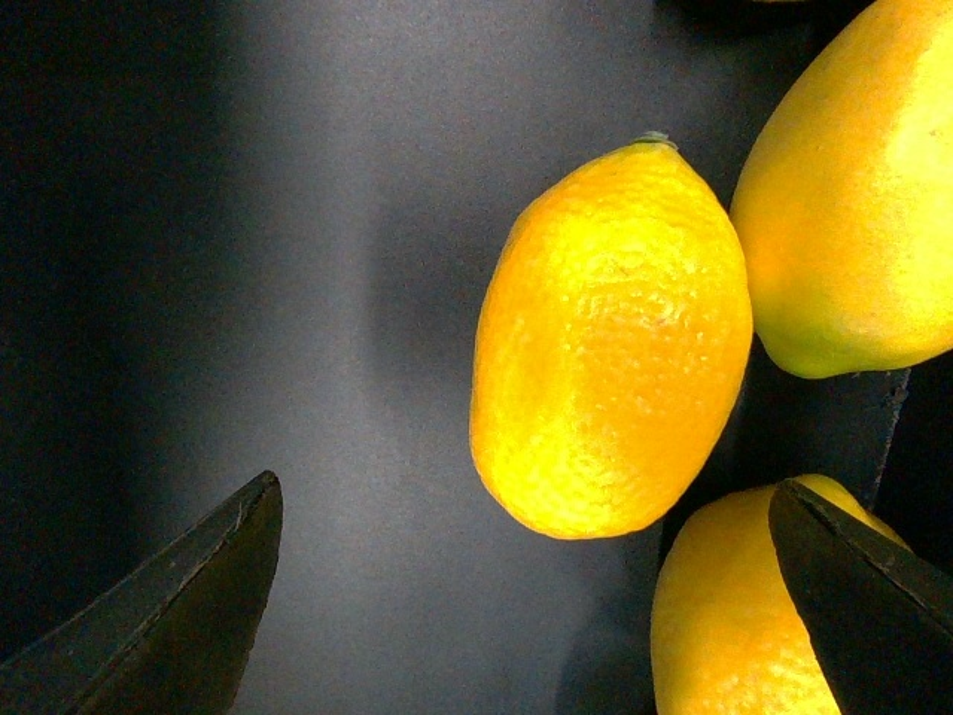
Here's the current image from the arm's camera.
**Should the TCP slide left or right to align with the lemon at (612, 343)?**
right

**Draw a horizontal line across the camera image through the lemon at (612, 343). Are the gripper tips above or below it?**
below

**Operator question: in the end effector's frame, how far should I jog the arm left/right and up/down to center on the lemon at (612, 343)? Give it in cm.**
right: 1.5 cm / up: 2.2 cm

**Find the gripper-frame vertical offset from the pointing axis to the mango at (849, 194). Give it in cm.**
up: 4.5 cm

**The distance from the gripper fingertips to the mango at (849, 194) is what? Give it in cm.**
approx. 7.6 cm

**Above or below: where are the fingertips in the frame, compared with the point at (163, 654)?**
above

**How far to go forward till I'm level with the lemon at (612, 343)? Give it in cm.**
approx. 1.4 cm

